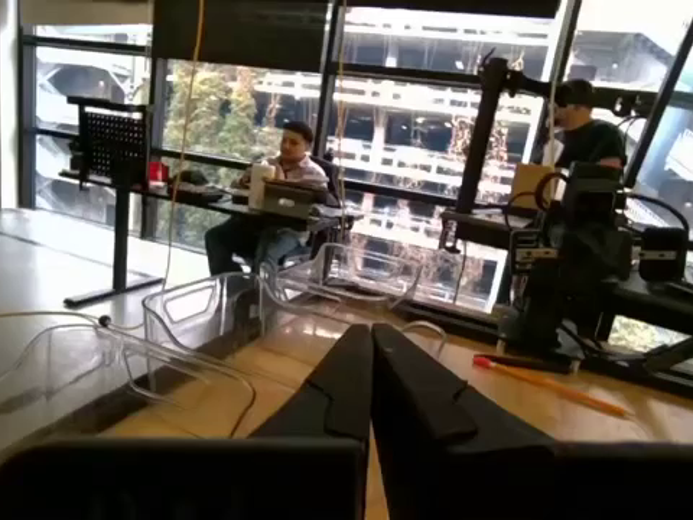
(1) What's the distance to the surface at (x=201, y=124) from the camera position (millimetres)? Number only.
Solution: 3556
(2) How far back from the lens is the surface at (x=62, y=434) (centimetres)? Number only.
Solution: 34.8
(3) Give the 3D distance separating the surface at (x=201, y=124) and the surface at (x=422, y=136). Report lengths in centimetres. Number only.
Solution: 172.6
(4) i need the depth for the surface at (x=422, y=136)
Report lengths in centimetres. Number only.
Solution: 293.0
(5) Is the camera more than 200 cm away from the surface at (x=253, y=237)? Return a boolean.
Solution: true
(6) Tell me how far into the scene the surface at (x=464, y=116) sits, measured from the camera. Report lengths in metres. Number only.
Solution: 2.844
